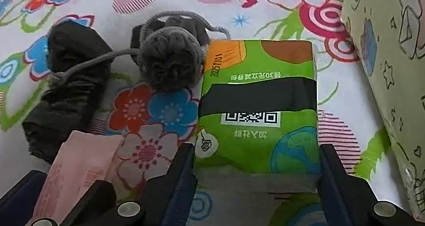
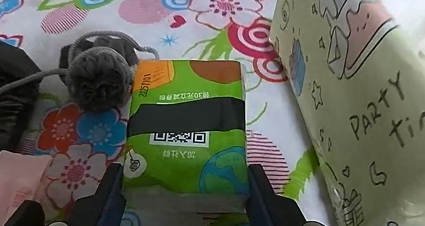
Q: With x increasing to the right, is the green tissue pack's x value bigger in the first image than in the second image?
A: yes
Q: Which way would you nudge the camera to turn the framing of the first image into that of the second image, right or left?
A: right
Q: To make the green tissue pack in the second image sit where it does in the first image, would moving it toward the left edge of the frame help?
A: no
